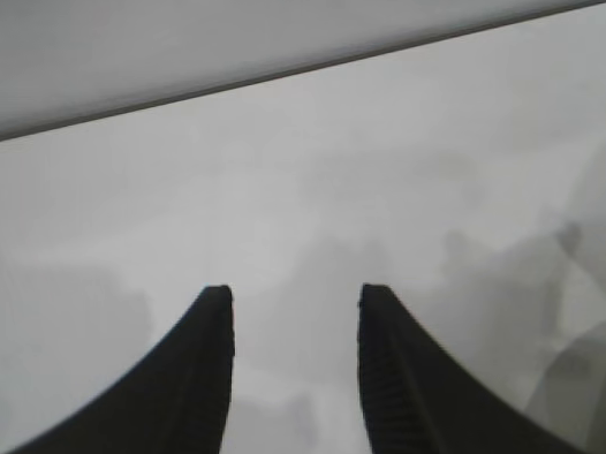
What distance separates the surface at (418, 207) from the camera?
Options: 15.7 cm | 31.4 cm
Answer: 31.4 cm
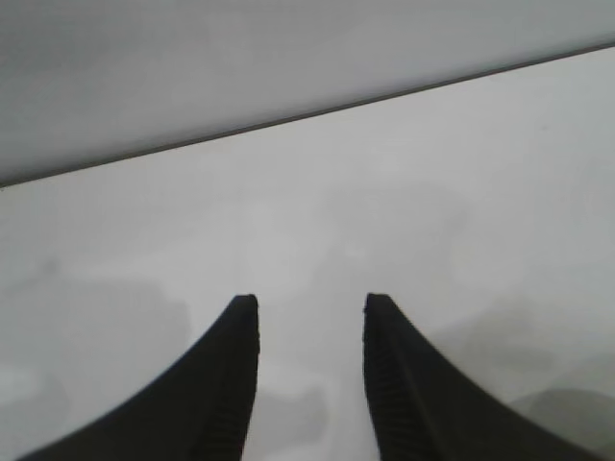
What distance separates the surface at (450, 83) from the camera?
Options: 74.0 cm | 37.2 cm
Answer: 37.2 cm
